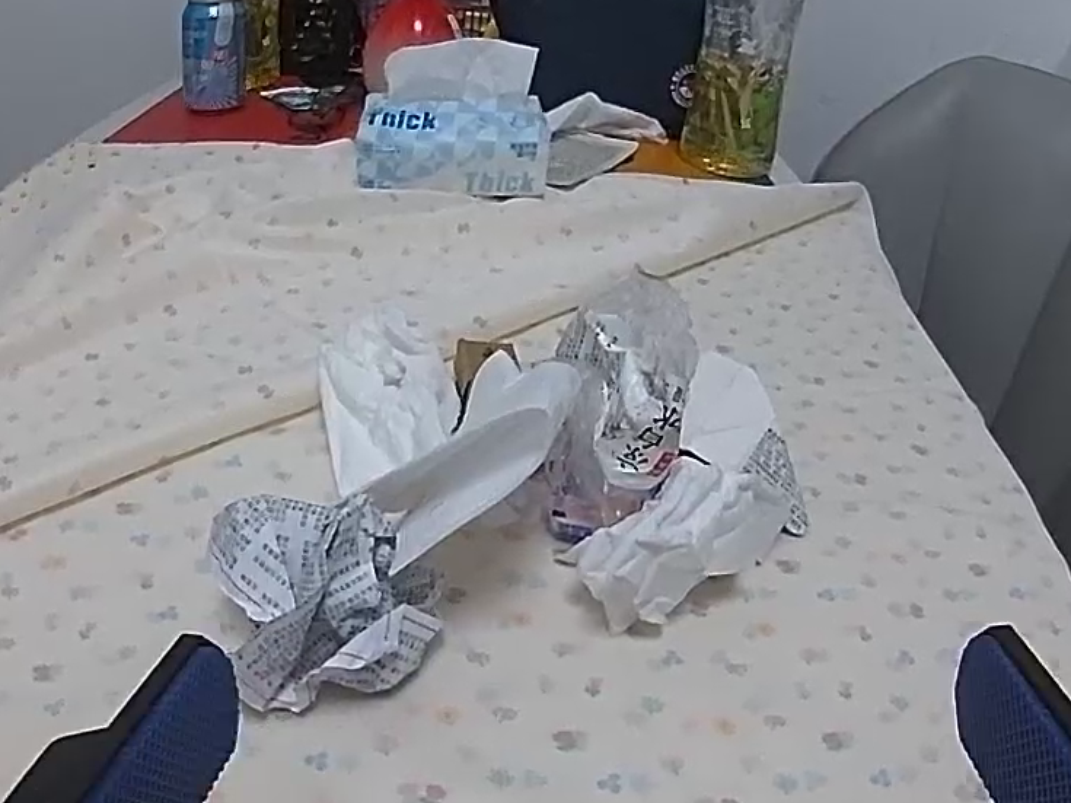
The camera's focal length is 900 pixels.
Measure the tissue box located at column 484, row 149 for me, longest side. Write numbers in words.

fourteen centimetres

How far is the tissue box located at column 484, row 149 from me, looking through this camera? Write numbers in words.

sixty-two centimetres

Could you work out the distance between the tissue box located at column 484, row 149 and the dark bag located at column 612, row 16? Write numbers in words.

twenty-six centimetres

